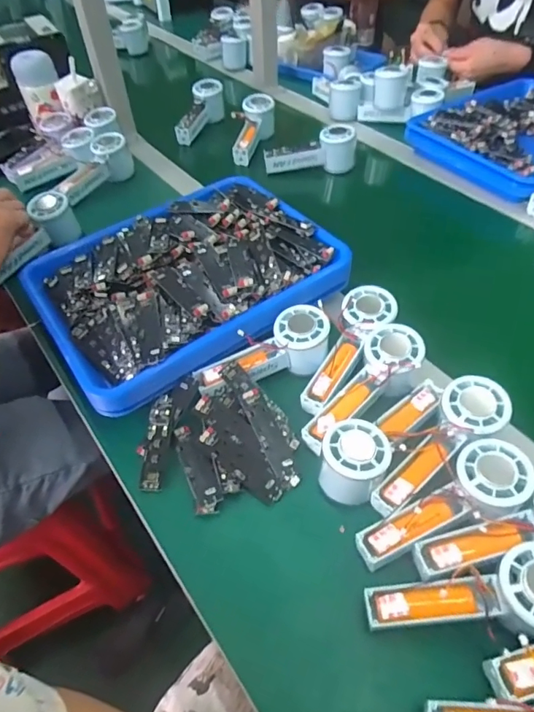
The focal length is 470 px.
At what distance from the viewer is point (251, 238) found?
1.824ft

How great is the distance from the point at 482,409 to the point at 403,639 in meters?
0.198

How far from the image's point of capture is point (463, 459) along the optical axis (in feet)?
1.296

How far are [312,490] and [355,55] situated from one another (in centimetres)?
105.2

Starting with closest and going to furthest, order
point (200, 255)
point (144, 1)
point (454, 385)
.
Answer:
point (454, 385) < point (200, 255) < point (144, 1)

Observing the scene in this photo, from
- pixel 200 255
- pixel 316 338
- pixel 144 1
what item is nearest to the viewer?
pixel 316 338

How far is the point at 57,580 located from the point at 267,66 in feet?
4.211

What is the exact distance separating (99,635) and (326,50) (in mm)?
1311

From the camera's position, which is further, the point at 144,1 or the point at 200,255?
the point at 144,1

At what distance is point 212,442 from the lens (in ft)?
1.493

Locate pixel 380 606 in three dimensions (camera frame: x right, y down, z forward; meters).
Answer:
(0.084, 0.186, 0.352)

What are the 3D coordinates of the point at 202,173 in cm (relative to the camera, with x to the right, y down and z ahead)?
(-12.5, -35.3, 92.1)

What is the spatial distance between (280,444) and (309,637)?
16.1 cm

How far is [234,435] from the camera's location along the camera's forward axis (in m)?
0.459

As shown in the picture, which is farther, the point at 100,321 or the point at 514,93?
the point at 514,93

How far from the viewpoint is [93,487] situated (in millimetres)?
912

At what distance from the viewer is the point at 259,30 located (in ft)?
3.109

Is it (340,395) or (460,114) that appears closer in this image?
(340,395)

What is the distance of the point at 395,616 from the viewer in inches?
13.63

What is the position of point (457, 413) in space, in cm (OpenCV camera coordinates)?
(16.9, 5.2, 42.3)

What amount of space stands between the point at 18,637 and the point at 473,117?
122.7 cm

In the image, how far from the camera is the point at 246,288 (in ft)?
1.693

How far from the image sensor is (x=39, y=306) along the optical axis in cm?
54.2
